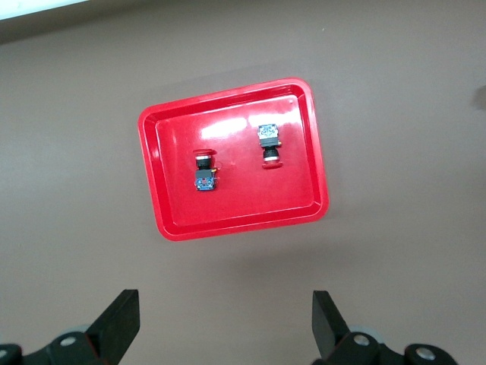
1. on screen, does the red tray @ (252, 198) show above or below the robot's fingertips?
The red tray @ (252, 198) appears above the robot's fingertips in the image.
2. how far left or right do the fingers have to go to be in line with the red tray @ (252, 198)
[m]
0.023m to the right to line up with the red tray @ (252, 198).
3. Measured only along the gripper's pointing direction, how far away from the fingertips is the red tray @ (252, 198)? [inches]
Around 16.4in to go.
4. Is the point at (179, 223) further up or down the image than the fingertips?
The point at (179, 223) is further up in the image.
